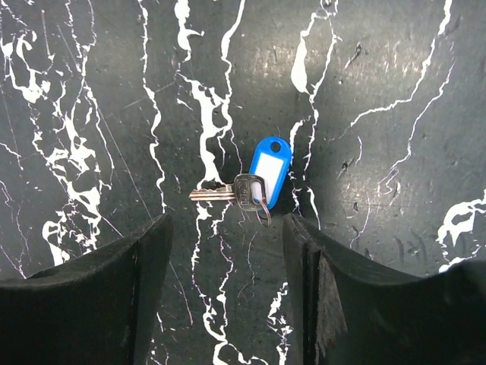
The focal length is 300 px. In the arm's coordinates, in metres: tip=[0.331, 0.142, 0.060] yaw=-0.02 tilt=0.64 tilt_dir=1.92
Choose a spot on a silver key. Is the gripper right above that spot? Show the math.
Silver key: pixel (224, 192)
Where the gripper would land: (246, 193)
Offset right in the image ≈ -0.015 m
Offset up in the image ≈ -0.001 m
Image right, in the arm's axes = (cos(yaw), sin(yaw)) = (cos(-0.02), sin(-0.02)) = (1.000, -0.020)
Image up, in the arm's axes = (-sin(yaw), cos(yaw)) = (0.020, 1.000)
Move = offset right * image right + offset up * image up = -0.015 * (1.000, -0.020) + (-0.001) * (0.020, 1.000) = (-0.015, -0.001) m
Target = tip + move = (0.331, 0.142) + (-0.015, -0.001) = (0.316, 0.141) m
Distance to move = sqrt((-0.015)^2 + (-0.001)^2) = 0.015 m
Lined up (within 0.02 m)? 0.015 < 0.02, so yes
